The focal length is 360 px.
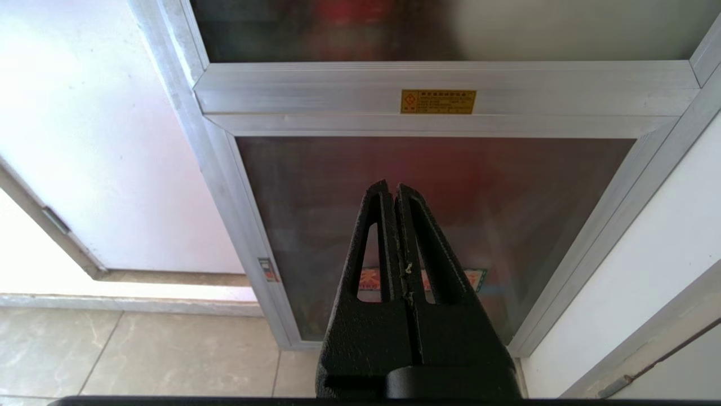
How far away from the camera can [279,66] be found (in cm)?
41.8

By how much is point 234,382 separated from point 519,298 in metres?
0.87

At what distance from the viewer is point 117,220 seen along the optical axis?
1.04 metres

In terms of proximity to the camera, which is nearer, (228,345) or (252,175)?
(252,175)

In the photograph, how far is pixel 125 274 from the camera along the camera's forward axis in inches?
48.30

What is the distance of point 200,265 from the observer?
1.16 m

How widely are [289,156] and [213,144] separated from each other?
108mm

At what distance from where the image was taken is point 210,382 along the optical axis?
3.626ft

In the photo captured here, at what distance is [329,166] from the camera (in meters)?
0.53

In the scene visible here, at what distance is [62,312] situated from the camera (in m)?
1.31

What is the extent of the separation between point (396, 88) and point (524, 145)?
187mm

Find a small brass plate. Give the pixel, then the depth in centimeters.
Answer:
(439, 102), 43.4 centimeters

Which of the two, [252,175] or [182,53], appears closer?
[182,53]

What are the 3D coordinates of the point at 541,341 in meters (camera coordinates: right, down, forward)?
(0.429, 0.330, 0.865)

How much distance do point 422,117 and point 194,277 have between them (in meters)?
1.03

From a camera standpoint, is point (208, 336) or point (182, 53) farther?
point (208, 336)

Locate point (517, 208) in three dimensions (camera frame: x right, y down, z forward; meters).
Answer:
(0.239, 0.007, 0.557)

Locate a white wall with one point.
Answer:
[648, 271]

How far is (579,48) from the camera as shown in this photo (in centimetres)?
38.0
